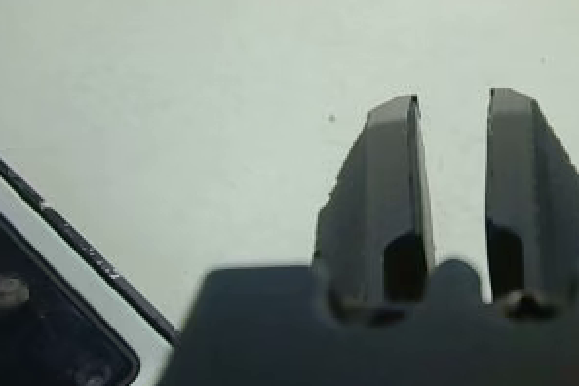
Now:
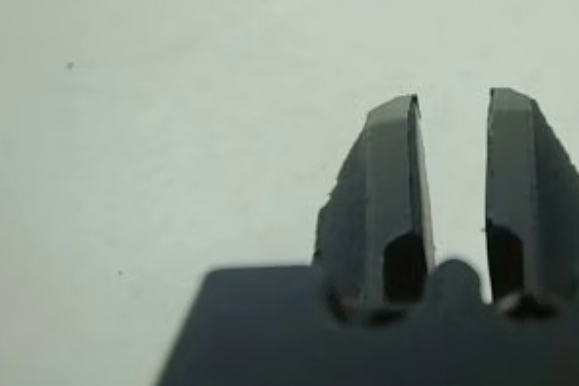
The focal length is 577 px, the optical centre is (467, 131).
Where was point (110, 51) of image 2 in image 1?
[358, 112]
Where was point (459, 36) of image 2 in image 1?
out of view
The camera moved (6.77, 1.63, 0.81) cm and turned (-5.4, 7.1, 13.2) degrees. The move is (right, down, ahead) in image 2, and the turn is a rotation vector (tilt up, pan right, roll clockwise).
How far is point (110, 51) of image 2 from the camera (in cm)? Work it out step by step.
Same point in image 1: (358, 112)
Lens distortion: small
With the camera's turn undone = (358, 112) rotated by (5.4, -7.1, -13.2) degrees = (274, 91)
Parallax in x = 274 - 110 = 164 px
Pixels from centre = 274 - 467 = -193 px
Depth = (focal length * move right - pixels from centre * move ahead) / parallax = (577 * 6.77 - (-193) * 0.81) / 164 = (3906.29 - (-156.33)) / 164 = 4062.62 / 164 = 24.8 cm
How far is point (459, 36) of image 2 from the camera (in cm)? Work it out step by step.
Same point in image 1: out of view, so can't triangulate
Depth: about 31.3 cm
